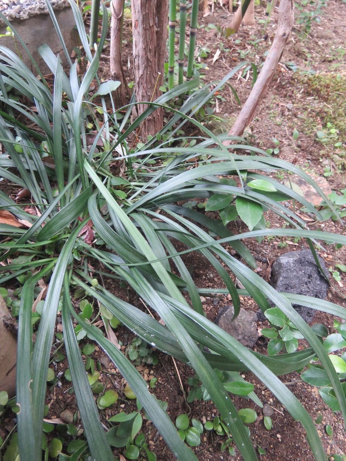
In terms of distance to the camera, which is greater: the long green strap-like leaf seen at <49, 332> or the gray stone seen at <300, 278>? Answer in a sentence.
Comparing the gray stone seen at <300, 278> and the long green strap-like leaf seen at <49, 332>, the more distant object is the gray stone.
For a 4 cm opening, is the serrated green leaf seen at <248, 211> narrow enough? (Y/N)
Y
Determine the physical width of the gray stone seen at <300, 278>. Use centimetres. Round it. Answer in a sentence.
Edge to edge, the gray stone seen at <300, 278> spans 7 cm.
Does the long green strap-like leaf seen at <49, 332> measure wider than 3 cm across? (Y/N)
N
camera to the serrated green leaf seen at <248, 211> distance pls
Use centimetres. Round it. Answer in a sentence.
The serrated green leaf seen at <248, 211> has a depth from the camera of 44 cm.
